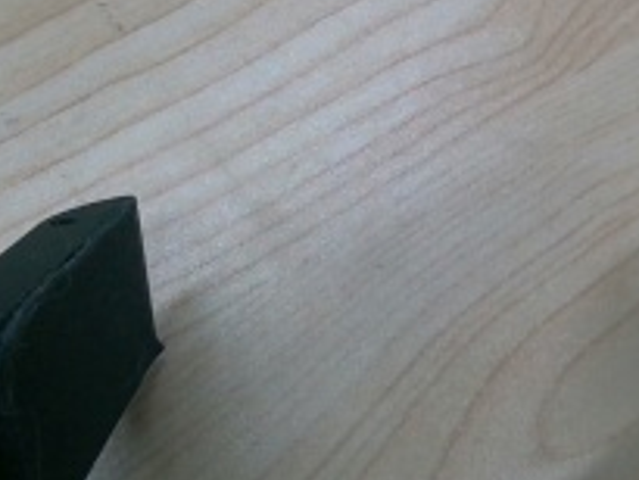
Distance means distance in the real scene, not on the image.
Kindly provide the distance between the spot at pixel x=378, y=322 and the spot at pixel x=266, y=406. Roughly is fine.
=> 0.02 m.
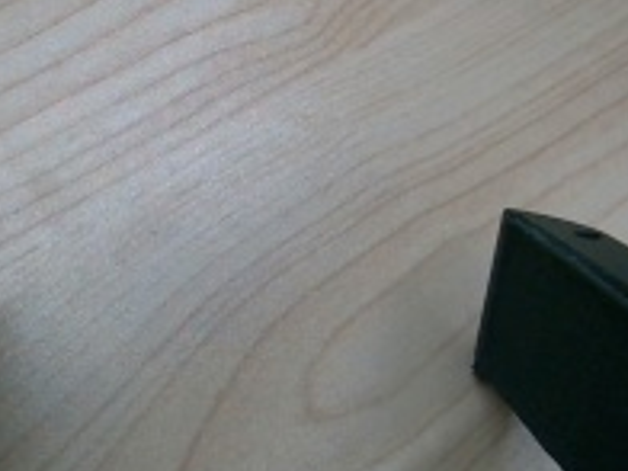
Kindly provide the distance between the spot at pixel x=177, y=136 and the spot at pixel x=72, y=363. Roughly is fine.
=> 0.04 m.
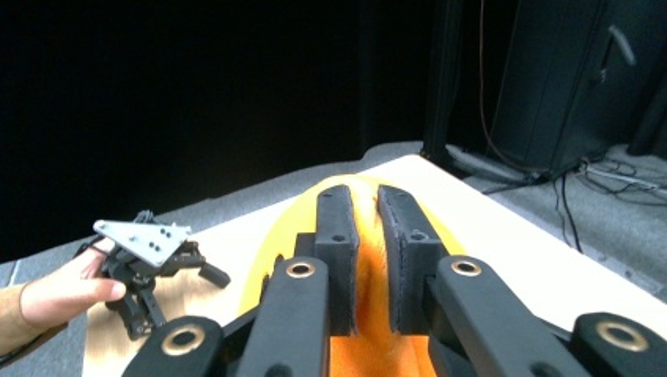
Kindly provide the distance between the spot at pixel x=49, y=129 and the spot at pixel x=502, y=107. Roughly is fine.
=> 1.70 m.
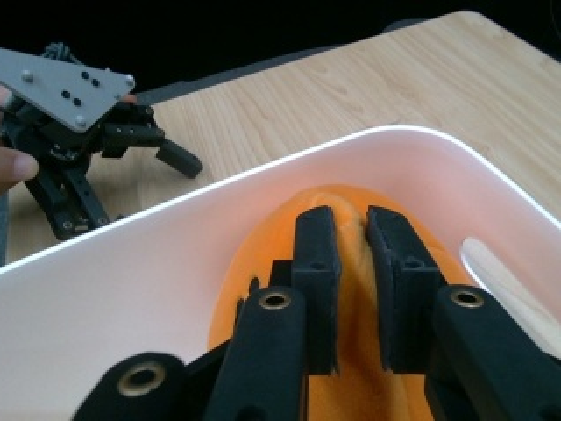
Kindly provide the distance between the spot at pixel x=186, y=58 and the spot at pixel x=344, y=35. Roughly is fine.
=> 0.55 m.
